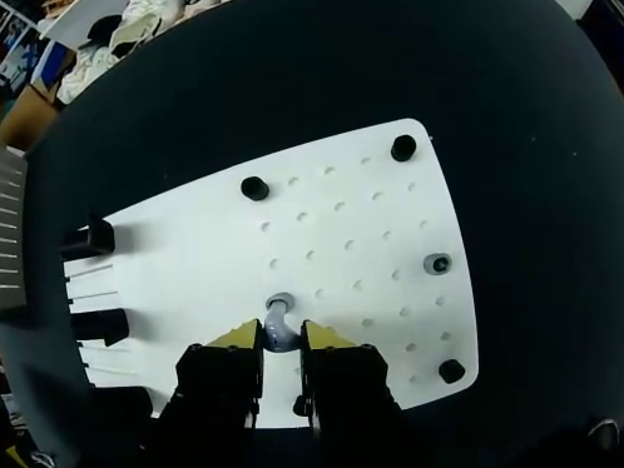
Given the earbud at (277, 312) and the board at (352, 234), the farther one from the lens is the board.
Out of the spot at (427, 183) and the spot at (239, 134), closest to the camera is the spot at (427, 183).
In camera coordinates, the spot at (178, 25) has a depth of 18 cm.
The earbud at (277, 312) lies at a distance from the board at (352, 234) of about 5 cm.
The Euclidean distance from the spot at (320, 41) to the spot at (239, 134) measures 9 cm.
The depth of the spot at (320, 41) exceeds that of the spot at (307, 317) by 2 cm.
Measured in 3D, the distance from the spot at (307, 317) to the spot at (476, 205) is 11 cm.
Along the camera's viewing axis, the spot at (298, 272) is 13 cm out.
